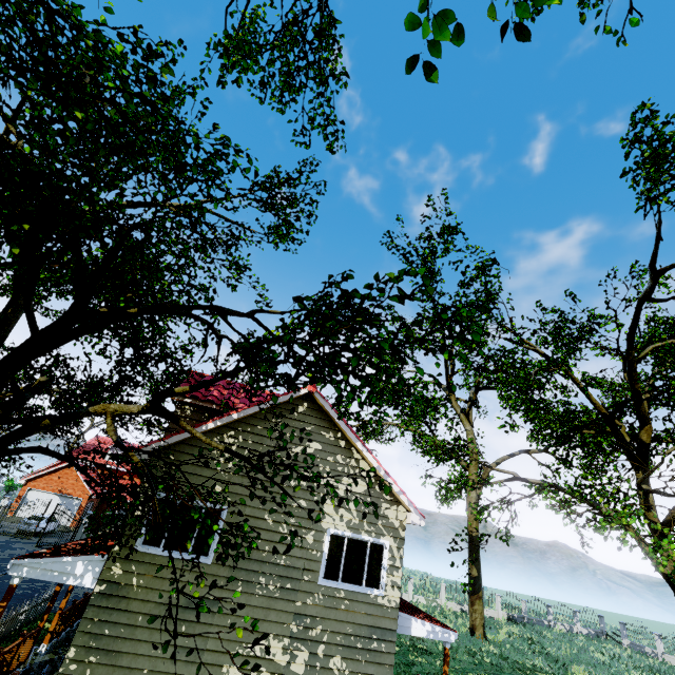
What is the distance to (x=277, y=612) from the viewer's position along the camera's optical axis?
9.01m

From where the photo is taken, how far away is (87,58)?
9.57m

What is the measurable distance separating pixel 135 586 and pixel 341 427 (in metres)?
6.75

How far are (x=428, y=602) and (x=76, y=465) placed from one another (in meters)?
36.7

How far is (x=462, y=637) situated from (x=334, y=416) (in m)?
22.6

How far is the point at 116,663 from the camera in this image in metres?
7.83

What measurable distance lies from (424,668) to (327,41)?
31456mm

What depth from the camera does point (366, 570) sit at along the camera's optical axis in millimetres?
9984

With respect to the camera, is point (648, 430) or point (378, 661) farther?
point (648, 430)

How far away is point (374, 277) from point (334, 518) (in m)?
9.70

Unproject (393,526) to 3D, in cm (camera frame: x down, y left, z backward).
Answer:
(597, -178, -1065)

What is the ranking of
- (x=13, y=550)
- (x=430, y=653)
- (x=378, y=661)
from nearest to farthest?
(x=378, y=661) → (x=430, y=653) → (x=13, y=550)

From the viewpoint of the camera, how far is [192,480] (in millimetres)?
9734

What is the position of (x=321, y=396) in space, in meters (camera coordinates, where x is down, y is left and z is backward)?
(1.99, 0.56, -11.50)

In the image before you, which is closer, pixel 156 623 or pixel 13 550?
pixel 156 623

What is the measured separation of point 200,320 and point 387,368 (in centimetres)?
808

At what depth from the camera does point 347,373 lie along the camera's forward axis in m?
4.37

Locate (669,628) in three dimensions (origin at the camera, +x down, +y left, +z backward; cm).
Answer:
(5548, -6333, -6444)

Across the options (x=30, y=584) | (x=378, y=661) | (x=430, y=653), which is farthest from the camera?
(x=430, y=653)

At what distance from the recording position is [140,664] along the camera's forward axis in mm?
7930

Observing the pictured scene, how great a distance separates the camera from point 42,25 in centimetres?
467

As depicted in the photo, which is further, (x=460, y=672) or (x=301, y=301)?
(x=460, y=672)

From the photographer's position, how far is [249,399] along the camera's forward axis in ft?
32.7
